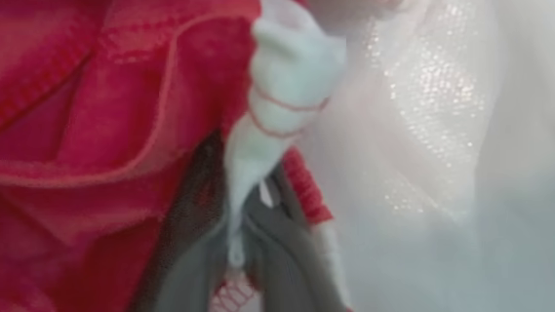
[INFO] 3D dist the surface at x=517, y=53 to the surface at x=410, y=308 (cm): 6.8
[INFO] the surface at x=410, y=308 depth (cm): 12.7
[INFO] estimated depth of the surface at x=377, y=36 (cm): 11.8
